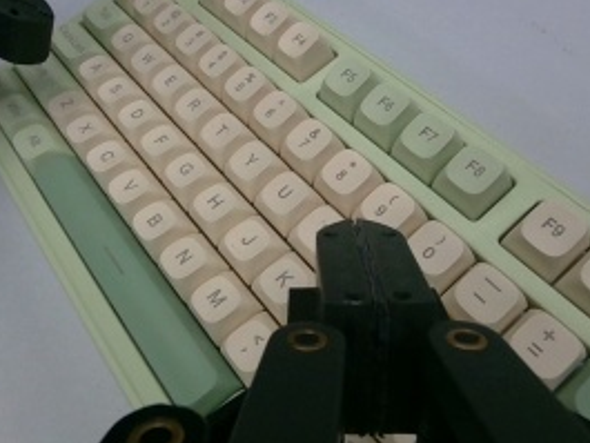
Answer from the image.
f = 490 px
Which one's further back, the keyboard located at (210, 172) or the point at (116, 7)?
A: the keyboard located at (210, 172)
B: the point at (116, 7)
B
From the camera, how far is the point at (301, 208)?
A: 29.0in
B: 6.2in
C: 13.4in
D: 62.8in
B
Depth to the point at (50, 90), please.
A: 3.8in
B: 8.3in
B
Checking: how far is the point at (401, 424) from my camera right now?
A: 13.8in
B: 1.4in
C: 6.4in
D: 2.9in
D
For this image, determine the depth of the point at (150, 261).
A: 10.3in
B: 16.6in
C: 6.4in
C
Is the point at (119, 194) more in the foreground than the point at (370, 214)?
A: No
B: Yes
A
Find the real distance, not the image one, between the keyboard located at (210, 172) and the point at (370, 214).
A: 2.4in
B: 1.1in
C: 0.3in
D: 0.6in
A
